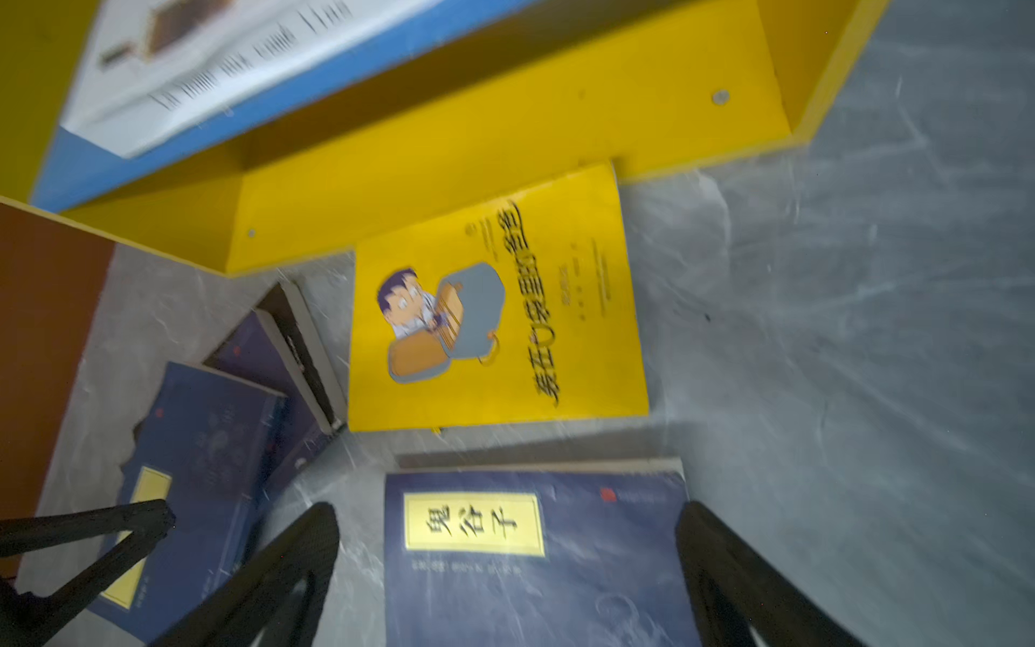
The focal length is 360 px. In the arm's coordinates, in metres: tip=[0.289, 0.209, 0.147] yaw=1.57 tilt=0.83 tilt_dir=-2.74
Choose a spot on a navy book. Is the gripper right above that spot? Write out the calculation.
Navy book: at (538, 559)
Where the gripper would land: (583, 473)
Gap right in the image ≈ -0.030 m
Gap up in the image ≈ -0.044 m
Image right, in the arm's axes = (cos(yaw), sin(yaw)) = (cos(1.57), sin(1.57)) = (0.001, 1.000)
Image up, in the arm's axes = (-sin(yaw), cos(yaw)) = (-1.000, 0.001)
Move = gap right · image right + gap up · image up = -0.030 · (0.001, 1.000) + (-0.044) · (-1.000, 0.001) = (0.044, -0.030) m
Goal = tip + move = (0.289, 0.209) + (0.044, -0.030) = (0.333, 0.179) m
Length of the move = √(0.044² + (-0.030)²) = 0.053 m
Lined up (within 0.02 m)? 0.053 ≥ 0.02, so no
